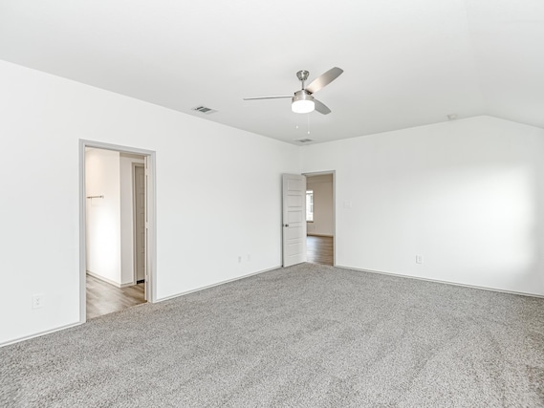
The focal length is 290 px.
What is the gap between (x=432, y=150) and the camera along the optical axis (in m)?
4.94

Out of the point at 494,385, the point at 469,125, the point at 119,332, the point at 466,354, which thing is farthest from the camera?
the point at 469,125

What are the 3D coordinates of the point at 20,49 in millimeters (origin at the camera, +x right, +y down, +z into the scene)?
(-2202, -1358, 2606)

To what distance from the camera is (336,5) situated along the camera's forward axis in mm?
1938

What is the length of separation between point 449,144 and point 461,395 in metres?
3.90

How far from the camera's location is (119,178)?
4.91m

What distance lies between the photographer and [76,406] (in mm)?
1943

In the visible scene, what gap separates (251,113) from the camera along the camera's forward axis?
432 cm

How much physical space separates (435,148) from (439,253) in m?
1.76

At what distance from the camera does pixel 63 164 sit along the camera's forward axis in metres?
3.19

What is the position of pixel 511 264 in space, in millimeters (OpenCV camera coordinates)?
(3466, 872, 4225)

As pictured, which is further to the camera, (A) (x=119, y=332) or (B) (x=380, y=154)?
(B) (x=380, y=154)

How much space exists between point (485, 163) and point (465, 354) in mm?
3089

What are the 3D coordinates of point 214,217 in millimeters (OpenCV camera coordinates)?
(-931, 217, 4805)

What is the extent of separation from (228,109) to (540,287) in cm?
500

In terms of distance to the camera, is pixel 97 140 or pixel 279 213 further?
pixel 279 213

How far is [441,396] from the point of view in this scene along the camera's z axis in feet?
6.58

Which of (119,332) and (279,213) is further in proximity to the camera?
(279,213)

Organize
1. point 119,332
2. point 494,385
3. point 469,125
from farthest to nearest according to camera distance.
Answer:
1. point 469,125
2. point 119,332
3. point 494,385

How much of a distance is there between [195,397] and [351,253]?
4.44 meters

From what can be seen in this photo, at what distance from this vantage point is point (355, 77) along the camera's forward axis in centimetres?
307

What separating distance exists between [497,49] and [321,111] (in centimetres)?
153

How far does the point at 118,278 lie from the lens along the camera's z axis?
491cm
